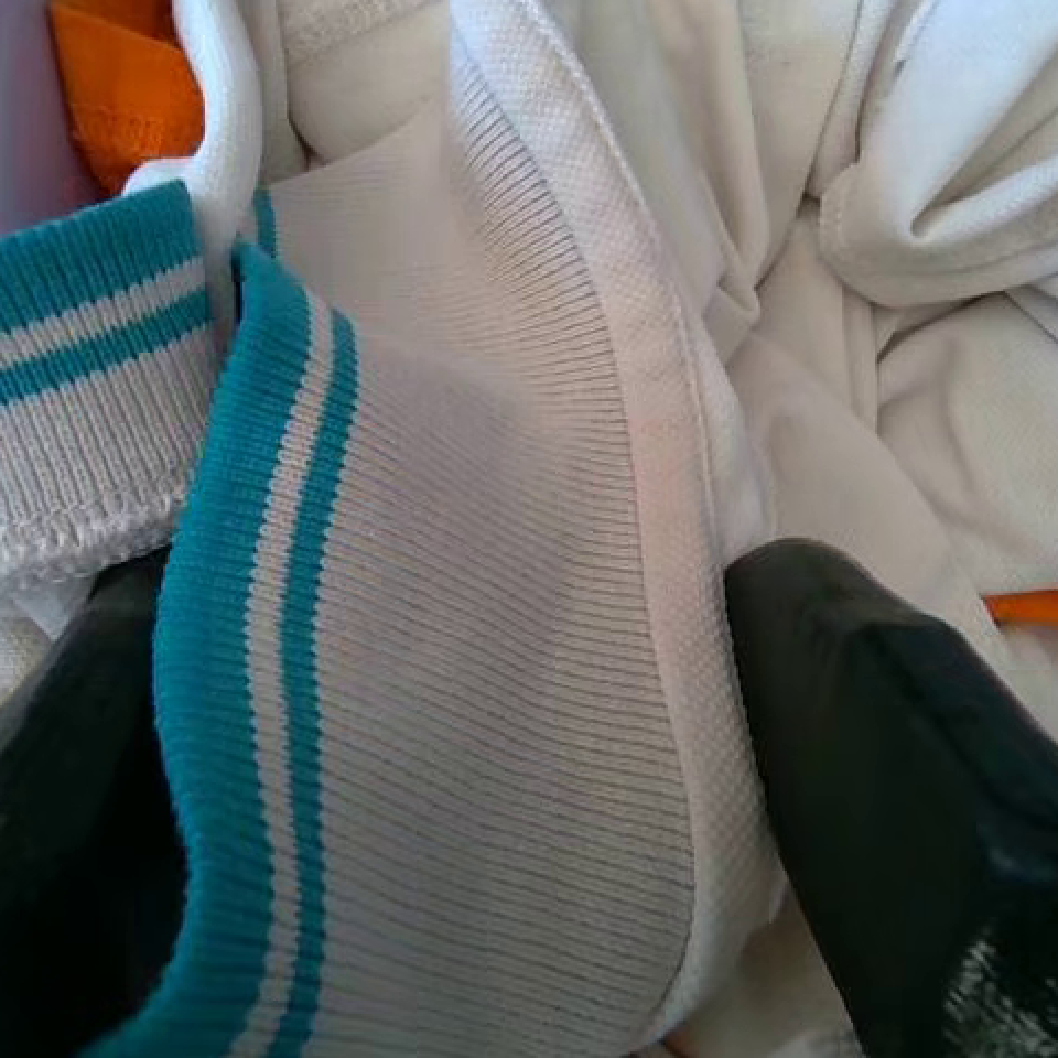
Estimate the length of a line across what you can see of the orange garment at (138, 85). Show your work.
Physical size ~ 1.4 cm
Opposite edges: (67, 100), (192, 74)
Apparent size = sqrt((192 - 67)**2 + (100 - 74)**2) = 128 px
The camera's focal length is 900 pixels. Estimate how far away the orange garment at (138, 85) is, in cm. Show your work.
Distance = focal length * physical size / apparent size = 900 * 1.4 / 128 = 9.8 cm
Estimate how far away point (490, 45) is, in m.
0.096
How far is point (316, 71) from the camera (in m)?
0.116
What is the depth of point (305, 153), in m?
0.120
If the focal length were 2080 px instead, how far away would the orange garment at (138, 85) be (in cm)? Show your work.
Distance = focal length * physical size / apparent size = 2080 * 1.4 / 128 = 22.8 cm
